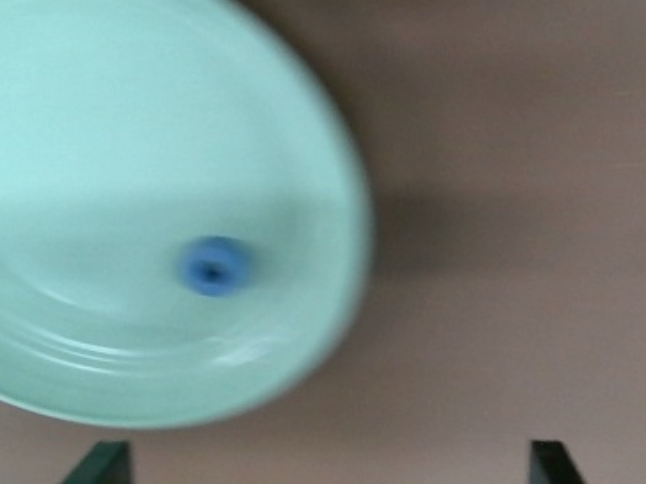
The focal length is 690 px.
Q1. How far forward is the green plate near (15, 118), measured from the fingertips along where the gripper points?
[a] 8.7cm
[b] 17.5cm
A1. a

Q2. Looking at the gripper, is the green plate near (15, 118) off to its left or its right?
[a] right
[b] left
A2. b

